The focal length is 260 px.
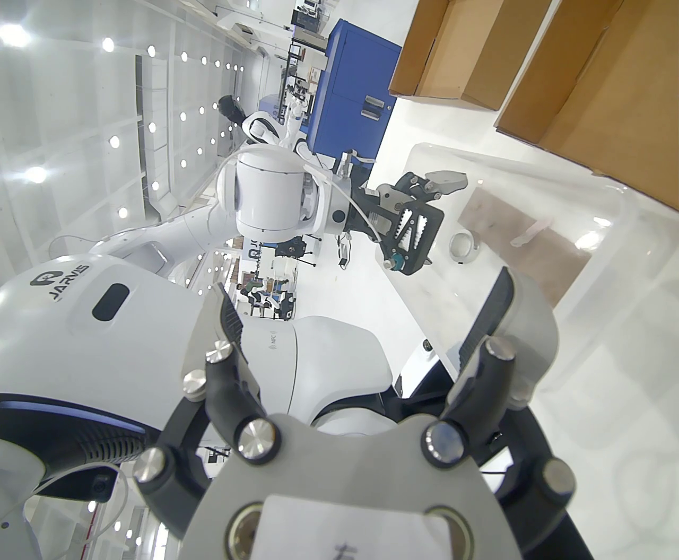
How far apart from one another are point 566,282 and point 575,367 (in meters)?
0.081

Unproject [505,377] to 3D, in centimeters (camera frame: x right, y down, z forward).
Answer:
(4.1, 3.0, 6.7)

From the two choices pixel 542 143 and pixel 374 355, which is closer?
pixel 542 143

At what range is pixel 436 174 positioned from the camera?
0.322 m

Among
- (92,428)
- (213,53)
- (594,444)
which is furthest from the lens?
(213,53)

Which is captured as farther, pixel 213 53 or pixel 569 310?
pixel 213 53

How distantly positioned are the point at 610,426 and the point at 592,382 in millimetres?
37

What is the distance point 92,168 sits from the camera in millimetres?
3290

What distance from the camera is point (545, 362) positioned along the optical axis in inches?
2.87

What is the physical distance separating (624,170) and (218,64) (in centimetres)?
769.7

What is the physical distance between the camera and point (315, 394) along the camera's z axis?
407 millimetres

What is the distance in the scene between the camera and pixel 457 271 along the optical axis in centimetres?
38.6

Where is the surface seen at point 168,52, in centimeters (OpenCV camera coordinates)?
(-318.6, -374.2, 409.9)

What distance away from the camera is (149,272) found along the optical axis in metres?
0.394

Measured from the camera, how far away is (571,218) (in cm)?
25.2

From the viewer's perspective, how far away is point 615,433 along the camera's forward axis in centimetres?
19.2

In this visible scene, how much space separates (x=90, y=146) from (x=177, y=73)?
2.364 meters
